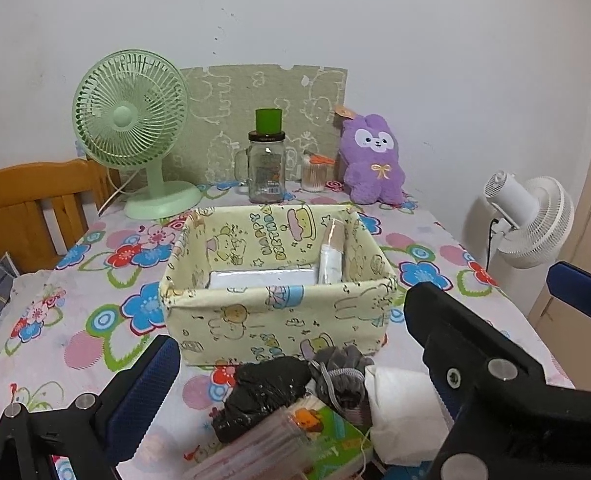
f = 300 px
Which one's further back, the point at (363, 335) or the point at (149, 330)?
The point at (149, 330)

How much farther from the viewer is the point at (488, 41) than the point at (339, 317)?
~32.6cm

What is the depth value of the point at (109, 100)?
~37.7cm

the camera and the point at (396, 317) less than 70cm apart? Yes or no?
Yes

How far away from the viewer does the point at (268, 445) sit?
~15.8cm

